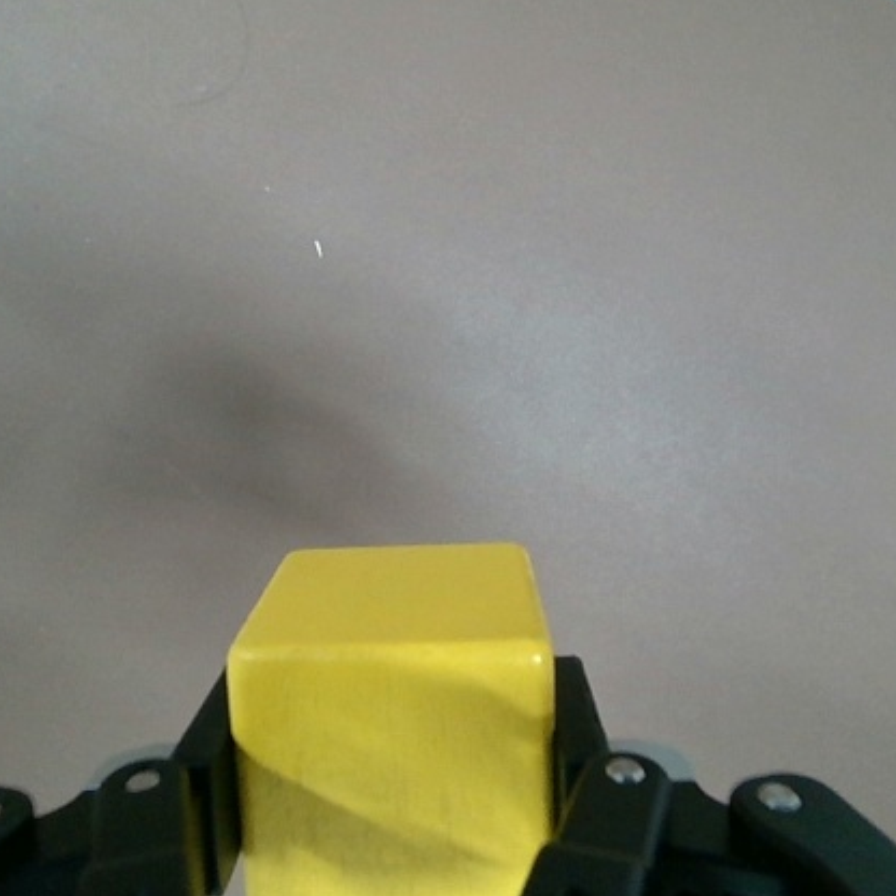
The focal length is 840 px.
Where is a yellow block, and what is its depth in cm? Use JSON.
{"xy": [390, 668], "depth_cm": 12.7}
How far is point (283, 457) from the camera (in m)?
0.33
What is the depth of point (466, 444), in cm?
33.3
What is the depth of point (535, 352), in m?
0.33
